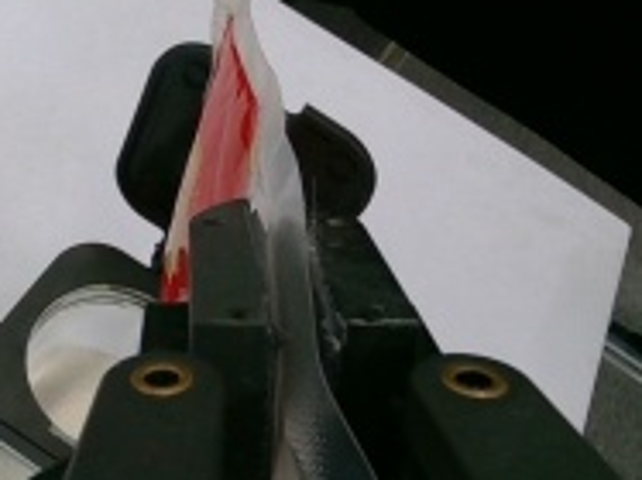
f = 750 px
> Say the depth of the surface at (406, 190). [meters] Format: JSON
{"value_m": 0.445}
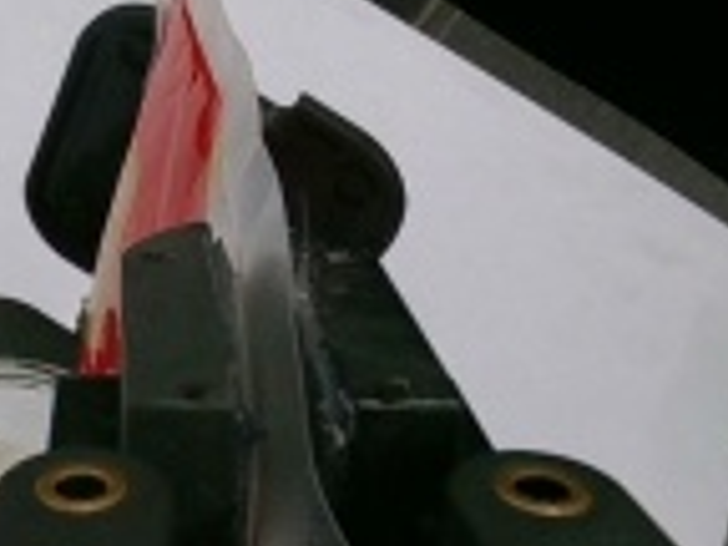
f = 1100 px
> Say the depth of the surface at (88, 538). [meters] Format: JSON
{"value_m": 0.068}
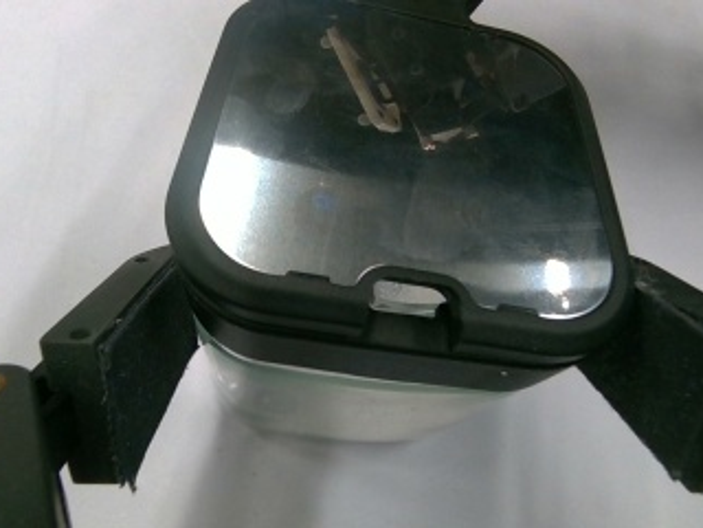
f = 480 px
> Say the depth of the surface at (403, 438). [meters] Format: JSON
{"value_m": 0.140}
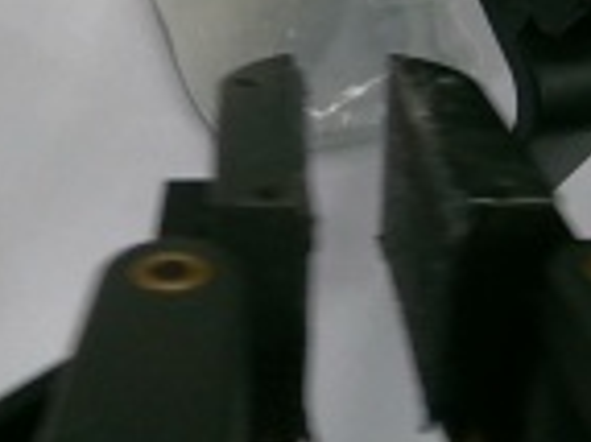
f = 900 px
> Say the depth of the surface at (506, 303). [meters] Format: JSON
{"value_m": 0.082}
